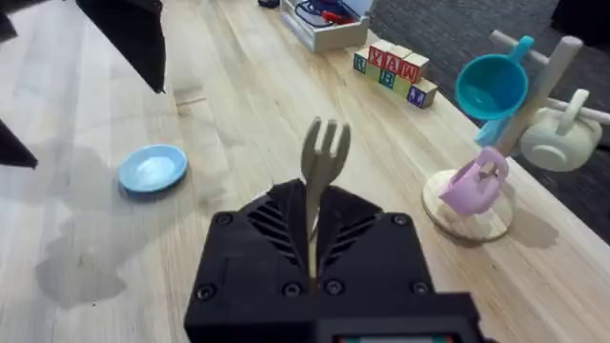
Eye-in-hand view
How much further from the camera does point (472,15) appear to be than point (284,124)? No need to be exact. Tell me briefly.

Depth difference is 237 centimetres.

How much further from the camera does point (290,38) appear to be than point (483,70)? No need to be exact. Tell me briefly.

Depth difference is 38 centimetres.

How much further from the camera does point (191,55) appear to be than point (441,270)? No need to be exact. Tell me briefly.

Depth difference is 28 centimetres.

